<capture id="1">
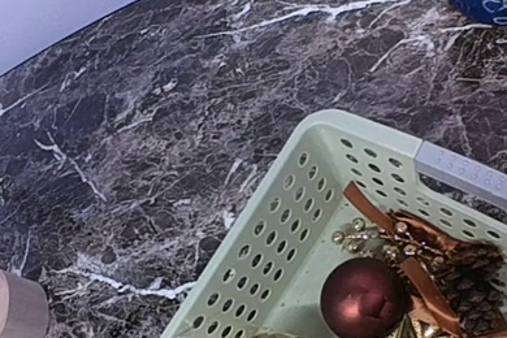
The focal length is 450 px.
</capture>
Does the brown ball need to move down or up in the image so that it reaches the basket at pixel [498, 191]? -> up
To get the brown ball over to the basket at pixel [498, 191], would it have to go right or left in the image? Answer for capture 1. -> right
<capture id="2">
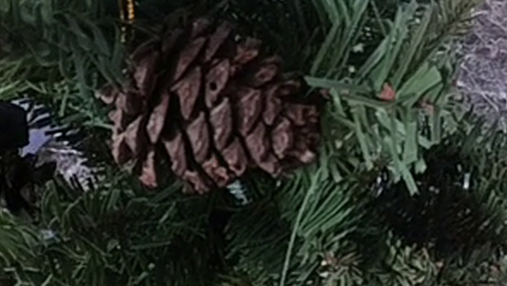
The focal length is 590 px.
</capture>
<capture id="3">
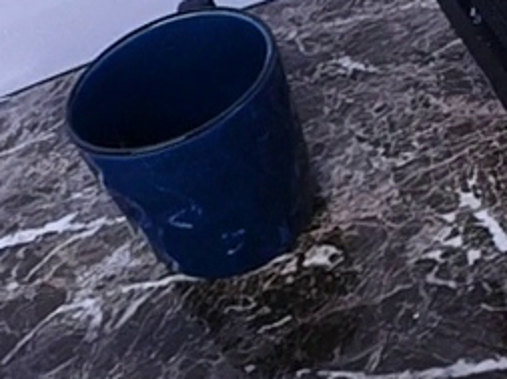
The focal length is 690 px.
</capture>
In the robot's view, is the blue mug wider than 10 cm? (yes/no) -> no
